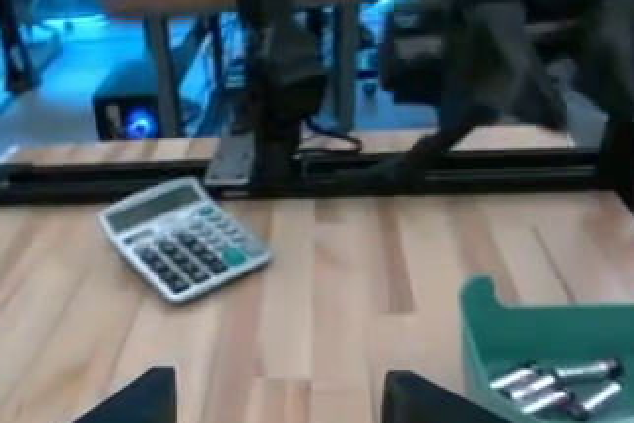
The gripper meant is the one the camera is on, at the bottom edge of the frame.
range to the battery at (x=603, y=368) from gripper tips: 17 in
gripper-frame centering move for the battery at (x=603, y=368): right: 10 in, down: 6 in
